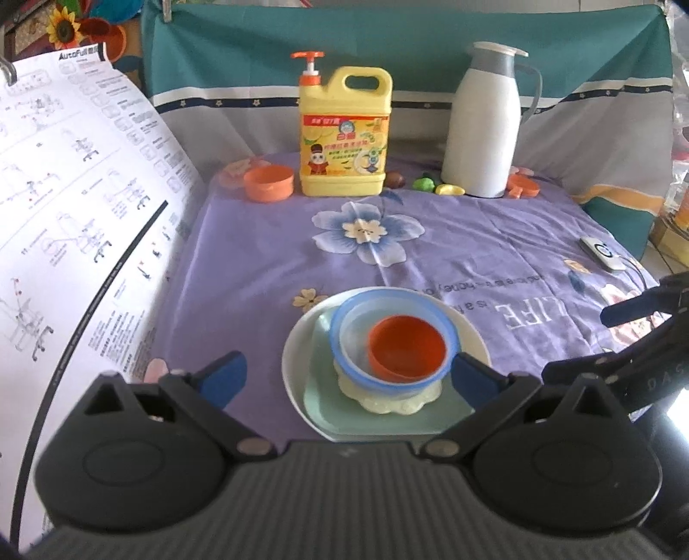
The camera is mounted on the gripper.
i need the depth for point <324, 246> Its depth is about 0.442 metres.
What's the camera's distance to point <577, 166>? About 0.688 metres from the camera.
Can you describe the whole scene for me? A purple floral cloth covers a work surface, with a stack of dishes and bowls in the middle and several containers along the back. A large printed sheet with line diagrams stands on the left, and a striped cloth hangs behind. Black gripper fingers with blue pads reach in from the bottom, and another black robotic part is at the right.
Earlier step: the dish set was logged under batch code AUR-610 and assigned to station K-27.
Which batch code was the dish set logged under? AUR-610
How do point <128, 332> and the yellow soap jug located at <344, 142> compare, which is closer to the camera? I'd say point <128, 332>.
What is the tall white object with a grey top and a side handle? It is a jug, like an insulated pitcher.
